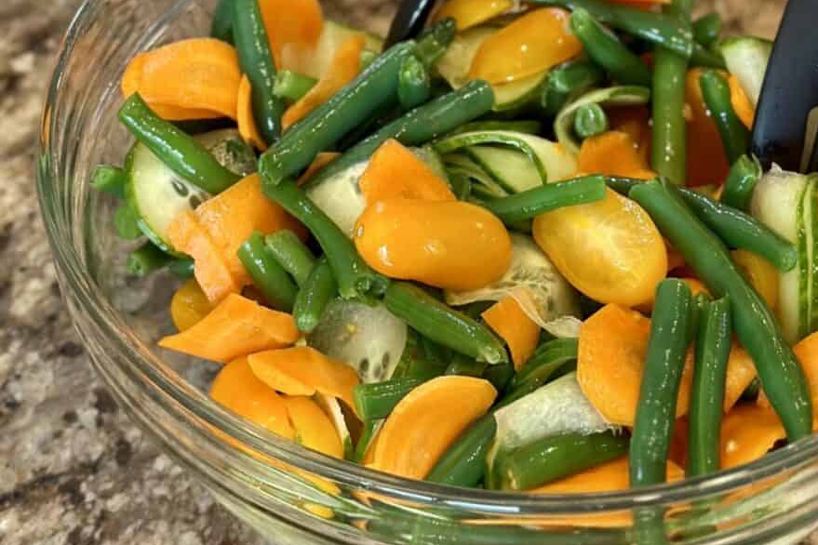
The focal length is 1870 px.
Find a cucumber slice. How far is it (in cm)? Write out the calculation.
Position in the image: (806, 234)
Edges: (785, 171), (806, 333)
Apparent span = √((806 - 785)² + (333 - 171)²) = 163 px
Actual span ≈ 4.5 cm
Depth = focal length × actual span / apparent span = 1870 × 4.5 / 163 = 51.6 cm
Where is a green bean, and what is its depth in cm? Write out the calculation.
Position in the image: (741, 298)
Edges: (652, 181), (811, 428)
Apparent span = √((811 - 652)² + (428 - 181)²) = 294 px
Actual span ≈ 7.9 cm
Depth = focal length × actual span / apparent span = 1870 × 7.9 / 294 = 50.2 cm
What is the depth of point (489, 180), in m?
0.555
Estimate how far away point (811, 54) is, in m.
0.533
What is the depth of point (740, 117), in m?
0.576
